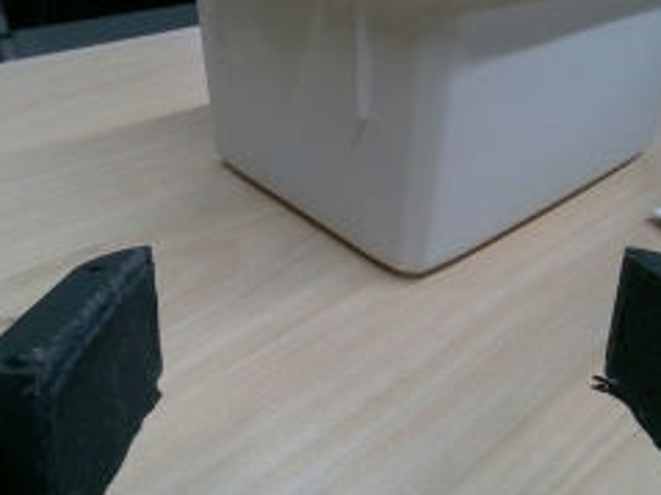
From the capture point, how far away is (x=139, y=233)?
292 millimetres

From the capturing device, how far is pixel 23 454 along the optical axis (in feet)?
0.214

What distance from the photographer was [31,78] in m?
0.463

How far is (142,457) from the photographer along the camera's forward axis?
0.622 feet

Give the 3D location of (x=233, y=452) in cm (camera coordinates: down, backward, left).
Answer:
(6.5, -19.2, 3.1)

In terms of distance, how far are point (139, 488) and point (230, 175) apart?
0.642ft

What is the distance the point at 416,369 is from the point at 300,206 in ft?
0.370

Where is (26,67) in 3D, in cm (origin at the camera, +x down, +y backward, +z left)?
(-14.6, -48.3, 24.7)

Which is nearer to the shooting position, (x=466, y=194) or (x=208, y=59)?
(x=466, y=194)

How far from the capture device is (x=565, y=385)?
0.704 ft

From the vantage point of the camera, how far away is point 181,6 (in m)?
1.572

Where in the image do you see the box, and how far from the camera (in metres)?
(438, 76), 0.211 metres

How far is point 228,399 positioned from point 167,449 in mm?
26

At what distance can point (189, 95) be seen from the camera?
438mm

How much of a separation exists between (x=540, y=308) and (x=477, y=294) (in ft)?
0.086

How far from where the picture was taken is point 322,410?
206mm

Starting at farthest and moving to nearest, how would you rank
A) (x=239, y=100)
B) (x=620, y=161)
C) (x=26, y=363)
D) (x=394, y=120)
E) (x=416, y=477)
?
(x=620, y=161)
(x=239, y=100)
(x=394, y=120)
(x=416, y=477)
(x=26, y=363)

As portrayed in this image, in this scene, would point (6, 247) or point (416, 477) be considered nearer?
point (416, 477)
